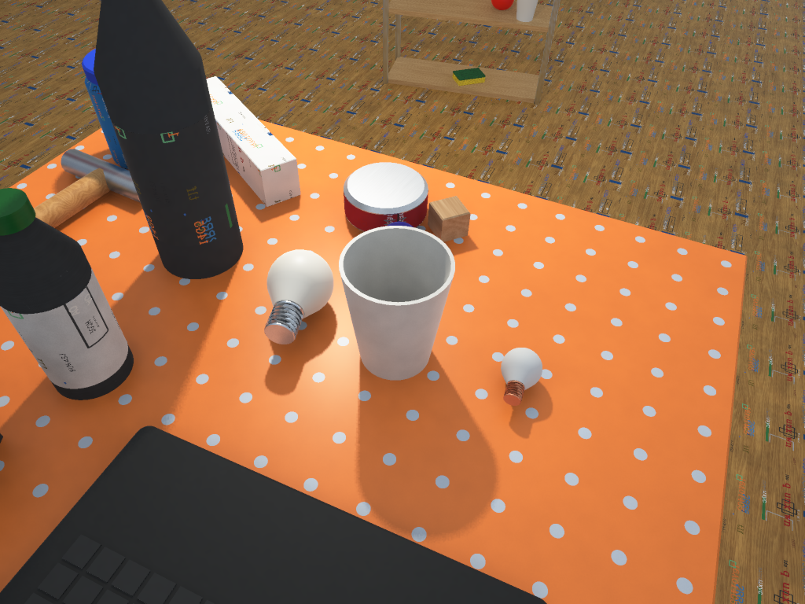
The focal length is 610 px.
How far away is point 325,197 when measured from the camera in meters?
0.645

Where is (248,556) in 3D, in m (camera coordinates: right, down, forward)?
(-0.095, 0.157, 0.375)

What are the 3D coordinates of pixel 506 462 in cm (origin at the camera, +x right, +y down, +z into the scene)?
(7.5, 11.5, 43.7)

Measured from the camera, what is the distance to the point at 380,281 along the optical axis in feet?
1.593

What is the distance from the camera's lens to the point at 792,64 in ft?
7.819

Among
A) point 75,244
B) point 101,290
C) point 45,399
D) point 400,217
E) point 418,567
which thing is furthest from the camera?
point 400,217

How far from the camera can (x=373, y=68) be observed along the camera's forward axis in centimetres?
228.2

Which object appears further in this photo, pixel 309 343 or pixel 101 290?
pixel 309 343

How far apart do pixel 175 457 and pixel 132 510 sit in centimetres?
4.3

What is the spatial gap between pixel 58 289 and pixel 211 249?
16.1 cm

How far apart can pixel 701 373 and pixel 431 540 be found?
265mm

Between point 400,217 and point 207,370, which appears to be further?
point 400,217

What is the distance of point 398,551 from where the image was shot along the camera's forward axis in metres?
0.379

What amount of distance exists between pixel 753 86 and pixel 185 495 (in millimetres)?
2527

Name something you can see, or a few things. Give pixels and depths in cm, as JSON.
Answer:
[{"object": "box", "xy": [253, 148], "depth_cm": 62.5}, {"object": "bottle", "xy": [58, 304], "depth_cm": 39.7}]

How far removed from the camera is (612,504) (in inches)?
16.41

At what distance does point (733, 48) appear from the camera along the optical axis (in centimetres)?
247.5

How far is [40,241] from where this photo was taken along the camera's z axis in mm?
381
